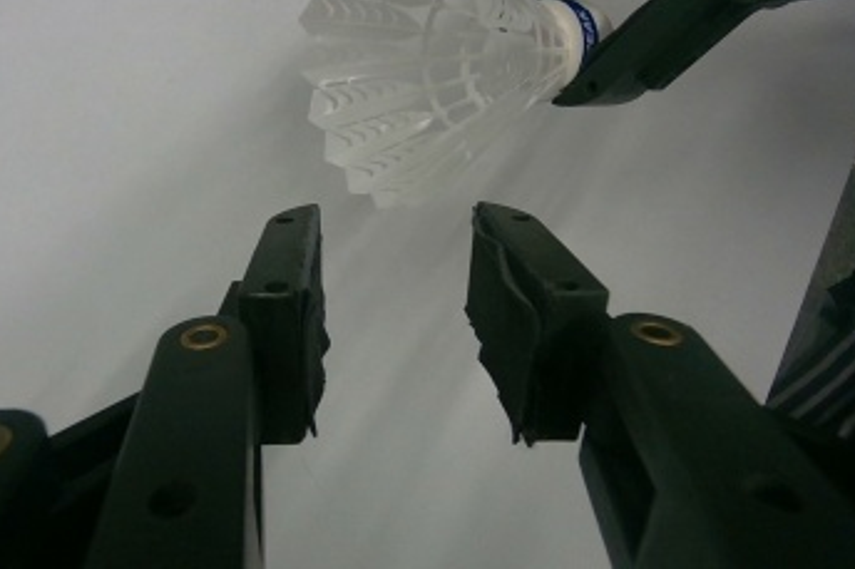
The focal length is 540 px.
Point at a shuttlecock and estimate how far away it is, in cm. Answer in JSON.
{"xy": [443, 50], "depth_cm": 12.5}
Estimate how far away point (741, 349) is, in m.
0.188
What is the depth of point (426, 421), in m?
0.165
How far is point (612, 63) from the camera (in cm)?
13.2
